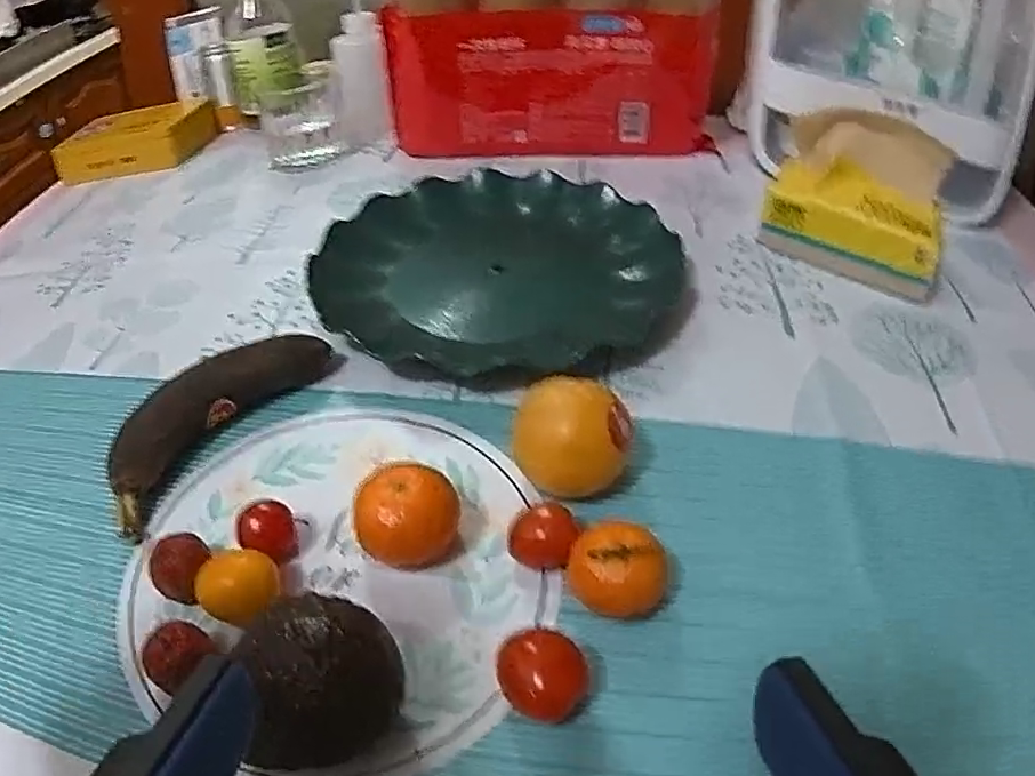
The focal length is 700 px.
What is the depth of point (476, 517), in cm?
31.8
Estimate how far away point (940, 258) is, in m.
0.476
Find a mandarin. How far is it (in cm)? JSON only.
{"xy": [618, 568], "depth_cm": 26.1}
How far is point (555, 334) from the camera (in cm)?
39.8
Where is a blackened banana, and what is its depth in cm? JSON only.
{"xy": [216, 417], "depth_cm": 35.2}
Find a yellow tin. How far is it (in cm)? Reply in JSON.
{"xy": [136, 140], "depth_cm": 62.0}
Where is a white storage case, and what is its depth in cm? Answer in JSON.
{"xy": [907, 40], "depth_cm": 46.2}
